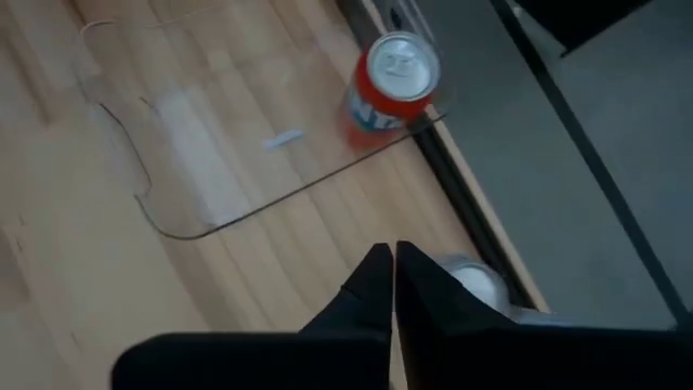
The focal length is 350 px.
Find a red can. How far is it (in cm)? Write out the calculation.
Location: (395, 77)
Edge pixels: (358, 60), (412, 118)
Size in pixels = √((412 − 358)² + (118 − 60)²) = 79 px
True size ≈ 5.9 cm
Distance = focal length × true size / size in pixels = 350 × 5.9 / 79 = 26.1 cm
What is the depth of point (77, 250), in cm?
31.6
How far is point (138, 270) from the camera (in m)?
0.32
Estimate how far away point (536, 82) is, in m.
1.44
